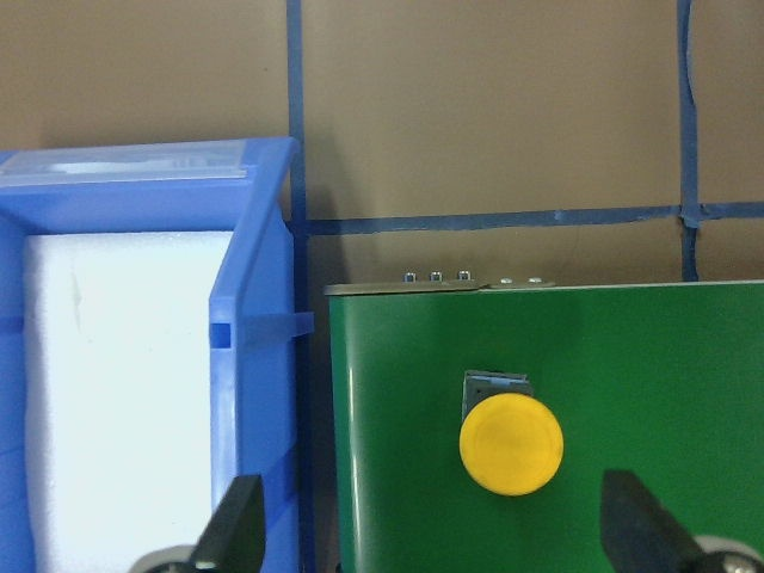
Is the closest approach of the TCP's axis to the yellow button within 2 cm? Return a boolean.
False
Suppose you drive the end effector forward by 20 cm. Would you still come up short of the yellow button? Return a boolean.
False
